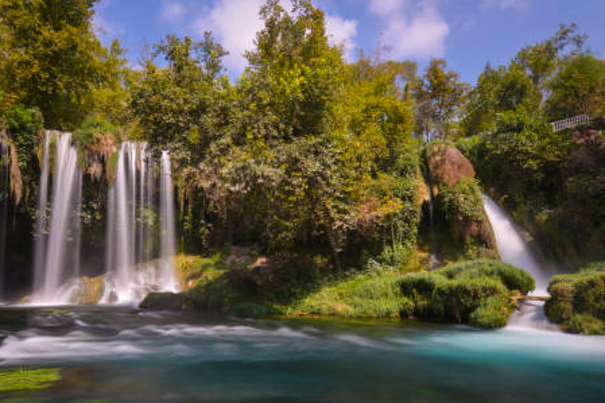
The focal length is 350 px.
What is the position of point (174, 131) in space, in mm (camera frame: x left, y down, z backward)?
(4354, -2346, -11511)

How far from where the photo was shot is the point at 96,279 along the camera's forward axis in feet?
50.0

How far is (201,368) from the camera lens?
4809mm

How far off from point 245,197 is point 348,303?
508 centimetres

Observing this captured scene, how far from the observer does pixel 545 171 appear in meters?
19.5

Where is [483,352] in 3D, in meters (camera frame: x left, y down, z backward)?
(-3.31, 2.83, -6.83)

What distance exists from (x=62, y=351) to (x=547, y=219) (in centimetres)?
2003

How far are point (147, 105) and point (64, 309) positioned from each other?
7968 millimetres

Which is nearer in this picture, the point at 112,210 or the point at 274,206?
the point at 274,206

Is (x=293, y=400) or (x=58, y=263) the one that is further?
(x=58, y=263)

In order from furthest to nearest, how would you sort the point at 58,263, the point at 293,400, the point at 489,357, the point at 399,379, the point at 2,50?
1. the point at 2,50
2. the point at 58,263
3. the point at 489,357
4. the point at 399,379
5. the point at 293,400

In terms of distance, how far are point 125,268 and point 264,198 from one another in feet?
31.8

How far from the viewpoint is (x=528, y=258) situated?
17.4 m

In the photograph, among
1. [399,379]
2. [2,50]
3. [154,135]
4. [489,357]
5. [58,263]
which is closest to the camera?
[399,379]

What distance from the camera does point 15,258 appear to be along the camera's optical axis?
53.5 ft

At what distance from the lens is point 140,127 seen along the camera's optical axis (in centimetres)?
1200

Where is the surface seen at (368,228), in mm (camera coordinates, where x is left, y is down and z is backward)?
(-2673, 1177, -15180)

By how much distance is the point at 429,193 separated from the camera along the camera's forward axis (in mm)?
18788

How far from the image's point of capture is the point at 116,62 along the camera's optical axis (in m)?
24.6

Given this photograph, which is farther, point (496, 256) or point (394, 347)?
point (496, 256)

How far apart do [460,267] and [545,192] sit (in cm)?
1061

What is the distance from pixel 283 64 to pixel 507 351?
16.5 m

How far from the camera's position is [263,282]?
1323 centimetres
